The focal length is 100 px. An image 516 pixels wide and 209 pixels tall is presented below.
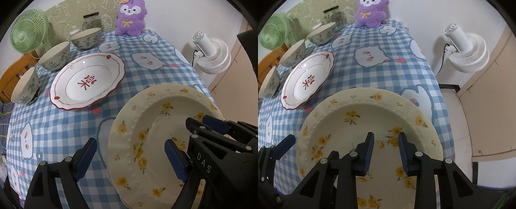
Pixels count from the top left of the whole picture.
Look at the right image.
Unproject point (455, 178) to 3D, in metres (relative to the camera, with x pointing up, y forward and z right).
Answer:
(-0.051, 0.047, 0.052)

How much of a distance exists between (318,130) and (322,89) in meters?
0.11

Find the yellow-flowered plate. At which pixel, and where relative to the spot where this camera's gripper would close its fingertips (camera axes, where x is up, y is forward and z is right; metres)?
(361, 122), offset (0.019, 0.009, -0.036)

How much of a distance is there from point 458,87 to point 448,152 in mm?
1251

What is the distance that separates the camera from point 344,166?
6.0 centimetres

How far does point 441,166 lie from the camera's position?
6.2cm

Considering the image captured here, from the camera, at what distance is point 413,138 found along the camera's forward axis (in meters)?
0.12

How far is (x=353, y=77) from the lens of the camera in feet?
0.64

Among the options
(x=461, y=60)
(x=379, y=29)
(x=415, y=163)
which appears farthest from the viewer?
(x=461, y=60)

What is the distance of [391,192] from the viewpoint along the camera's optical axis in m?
0.10

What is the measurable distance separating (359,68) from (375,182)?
22.2cm

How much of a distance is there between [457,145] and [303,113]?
121.6 cm

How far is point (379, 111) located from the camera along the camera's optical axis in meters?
0.13

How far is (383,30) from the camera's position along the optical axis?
0.29 meters

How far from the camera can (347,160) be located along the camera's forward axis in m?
0.07

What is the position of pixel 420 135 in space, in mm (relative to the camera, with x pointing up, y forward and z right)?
(-30, 110, 41)

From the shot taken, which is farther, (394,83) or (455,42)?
(455,42)

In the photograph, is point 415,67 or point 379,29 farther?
point 379,29
